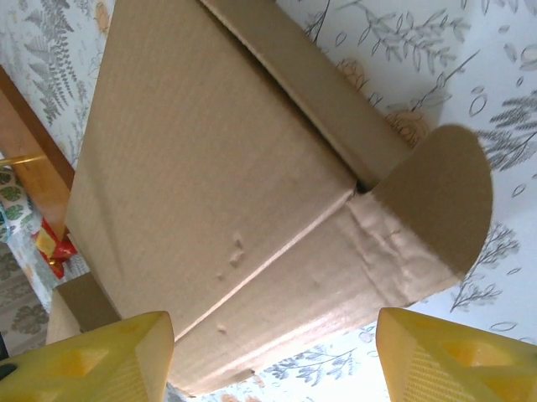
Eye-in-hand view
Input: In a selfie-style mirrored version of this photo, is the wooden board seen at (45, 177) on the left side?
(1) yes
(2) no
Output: 2
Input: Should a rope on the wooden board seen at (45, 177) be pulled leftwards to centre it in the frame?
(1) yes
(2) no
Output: 2
